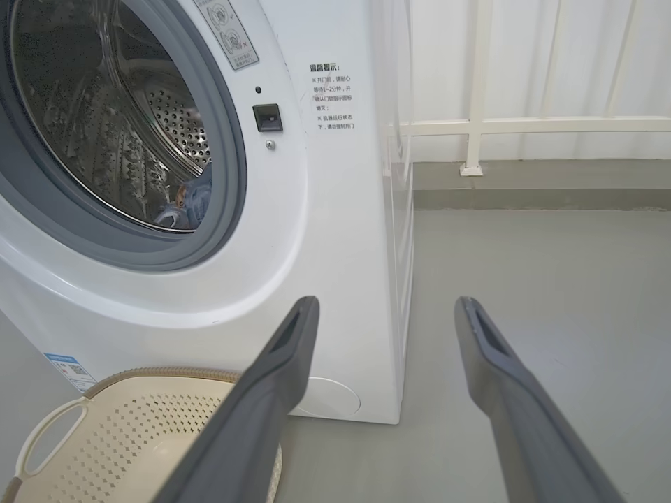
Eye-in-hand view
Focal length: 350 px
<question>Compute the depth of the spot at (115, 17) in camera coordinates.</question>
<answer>56.2 centimeters</answer>
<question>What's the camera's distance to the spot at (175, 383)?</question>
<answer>49.9 centimeters</answer>
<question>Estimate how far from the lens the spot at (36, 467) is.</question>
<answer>42.1 centimeters</answer>
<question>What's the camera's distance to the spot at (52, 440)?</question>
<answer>44.4 centimeters</answer>
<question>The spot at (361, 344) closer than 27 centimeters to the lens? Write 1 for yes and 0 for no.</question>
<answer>0</answer>
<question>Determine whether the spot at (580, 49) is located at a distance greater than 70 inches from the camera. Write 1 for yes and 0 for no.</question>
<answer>0</answer>
